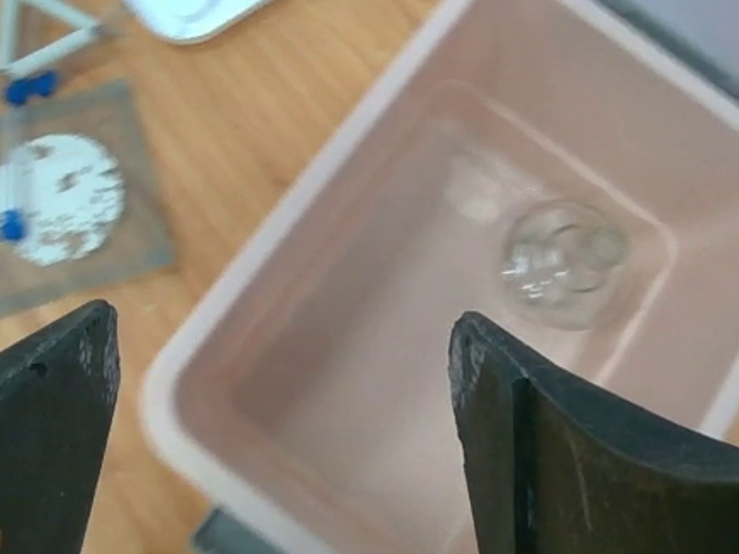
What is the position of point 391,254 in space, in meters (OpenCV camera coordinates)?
(0.013, -0.015, 0.466)

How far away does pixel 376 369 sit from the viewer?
1.485 feet

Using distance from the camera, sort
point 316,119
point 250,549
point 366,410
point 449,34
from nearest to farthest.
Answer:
1. point 250,549
2. point 449,34
3. point 366,410
4. point 316,119

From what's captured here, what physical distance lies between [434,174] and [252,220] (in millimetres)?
123

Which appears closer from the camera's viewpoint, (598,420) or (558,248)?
(598,420)

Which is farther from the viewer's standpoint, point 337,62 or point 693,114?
point 337,62

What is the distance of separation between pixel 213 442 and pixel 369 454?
12.6 cm

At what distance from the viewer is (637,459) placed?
73 millimetres

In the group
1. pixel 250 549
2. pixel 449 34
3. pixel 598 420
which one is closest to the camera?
pixel 598 420

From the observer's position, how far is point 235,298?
11.80 inches

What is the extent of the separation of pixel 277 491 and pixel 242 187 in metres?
0.190

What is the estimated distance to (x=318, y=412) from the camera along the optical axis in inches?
17.36

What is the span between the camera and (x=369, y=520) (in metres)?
0.433

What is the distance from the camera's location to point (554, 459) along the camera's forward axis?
0.089 metres

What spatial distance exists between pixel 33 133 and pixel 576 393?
42.5 cm

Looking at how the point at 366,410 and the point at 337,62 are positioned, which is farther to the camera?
the point at 337,62

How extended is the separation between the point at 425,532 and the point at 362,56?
12.02 inches

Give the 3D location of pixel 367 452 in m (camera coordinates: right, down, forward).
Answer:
(-0.002, 0.104, 0.442)

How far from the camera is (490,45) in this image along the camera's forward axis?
0.407m

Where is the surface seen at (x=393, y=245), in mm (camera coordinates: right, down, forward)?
(14, -20, 467)

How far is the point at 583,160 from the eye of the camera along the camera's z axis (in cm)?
45.7

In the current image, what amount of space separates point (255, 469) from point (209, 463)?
0.099 metres

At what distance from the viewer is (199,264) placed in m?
0.444
